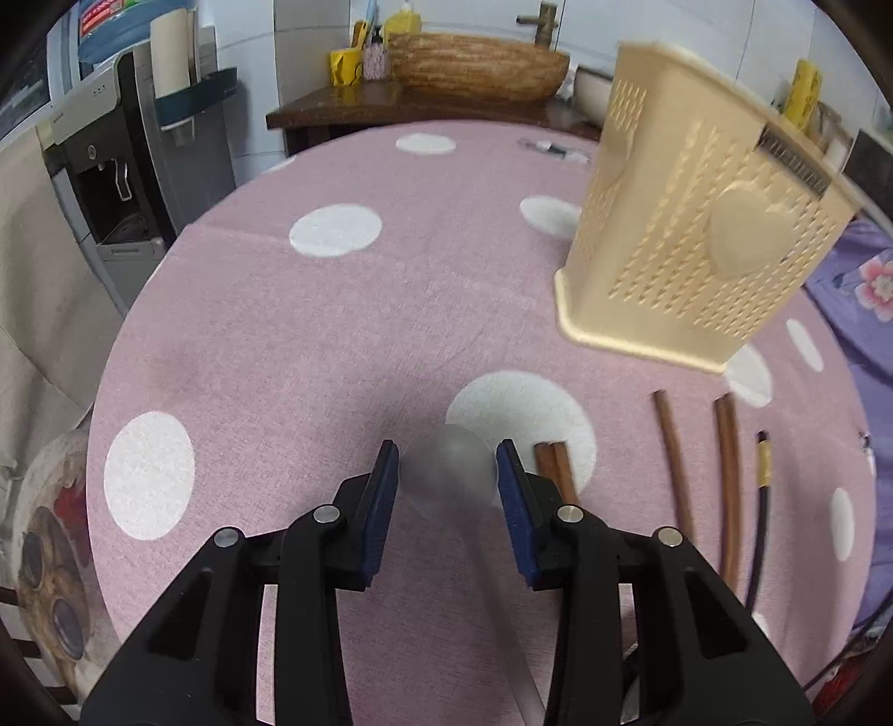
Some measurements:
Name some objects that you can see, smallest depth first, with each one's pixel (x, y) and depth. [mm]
1. brown wooden chopstick: [679, 481], 133 mm
2. brown wooden chopstick: [552, 459], 136 mm
3. white bowl: [592, 87], 445 mm

